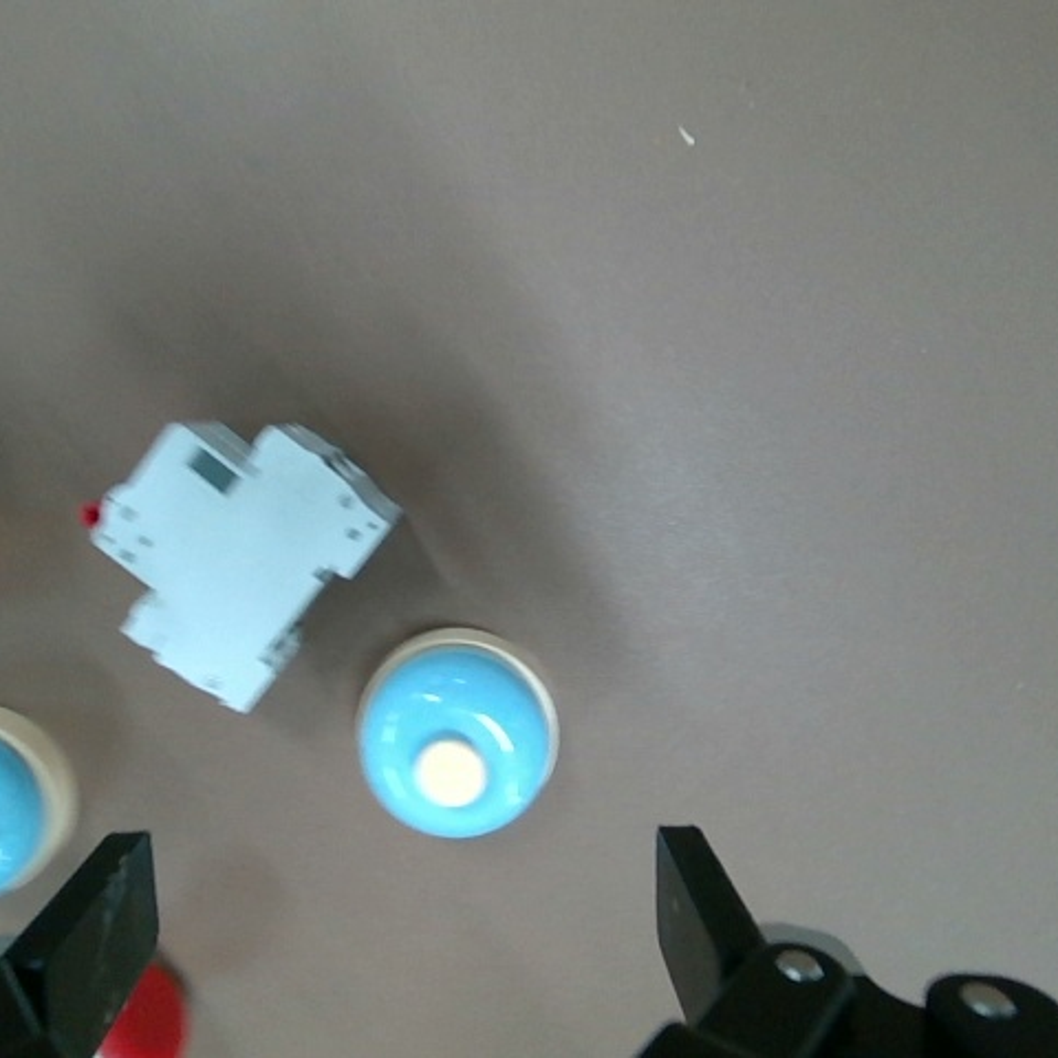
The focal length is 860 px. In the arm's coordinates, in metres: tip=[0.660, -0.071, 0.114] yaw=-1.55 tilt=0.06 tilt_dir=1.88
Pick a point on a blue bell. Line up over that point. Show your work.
Blue bell: pixel (457, 735)
Spot straight below the gripper: (438, 699)
Offset right in the image ≈ 0.006 m
Offset up in the image ≈ -0.009 m
Image right, in the arm's axes = (cos(yaw), sin(yaw)) = (cos(-1.55), sin(-1.55)) = (0.021, -1.000)
Image up, in the arm's axes = (-sin(yaw), cos(yaw)) = (1.000, 0.021)
Move = offset right · image right + offset up · image up = 0.006 · (0.021, -1.000) + (-0.009) · (1.000, 0.021) = (-0.009, -0.006) m
Goal = tip + move = (0.660, -0.071) + (-0.009, -0.006) = (0.651, -0.077) m
Length of the move = √((-0.009)² + (-0.006)²) = 0.011 m
Lined up before moving (within 0.02 m)? 0.011 < 0.02, so yes
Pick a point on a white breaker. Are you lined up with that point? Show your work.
White breaker: pixel (241, 558)
Spot straight below the gripper: (438, 699)
Offset right in the image ≈ -0.055 m
Offset up in the image ≈ 0.042 m
Image right, in the arm's axes = (cos(yaw), sin(yaw)) = (cos(-1.55), sin(-1.55)) = (0.021, -1.000)
Image up, in the arm's axes = (-sin(yaw), cos(yaw)) = (1.000, 0.021)
Move = offset right · image right + offset up · image up = -0.055 · (0.021, -1.000) + 0.042 · (1.000, 0.021) = (0.041, 0.056) m
Goal = tip + move = (0.660, -0.071) + (0.041, 0.056) = (0.701, -0.015) m
Length of the move = √(0.041² + 0.056²) = 0.069 m
Lined up (within 0.02 m)? 0.069 ≥ 0.02, so no
